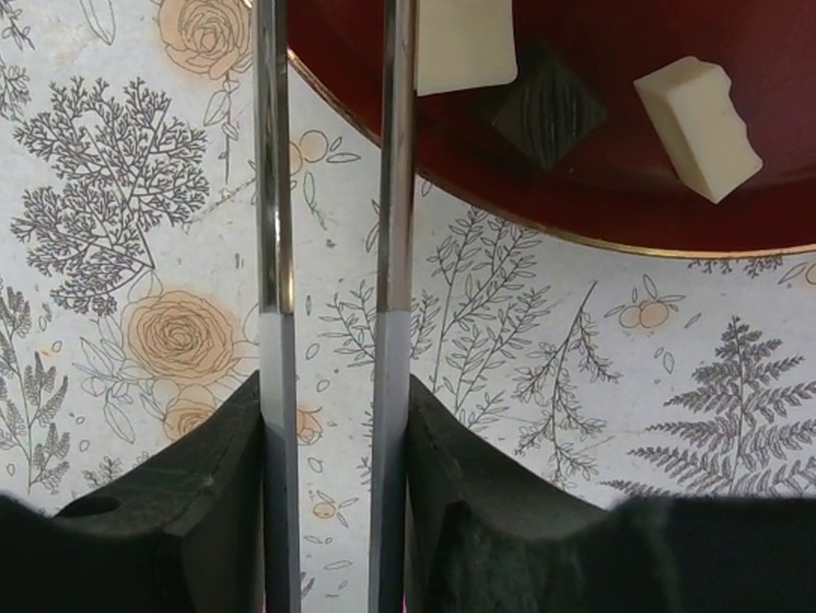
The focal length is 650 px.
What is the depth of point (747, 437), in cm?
24.5
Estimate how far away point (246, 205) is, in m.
0.21
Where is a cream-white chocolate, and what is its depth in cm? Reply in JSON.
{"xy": [685, 91], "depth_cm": 16.2}
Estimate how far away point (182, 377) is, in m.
0.24
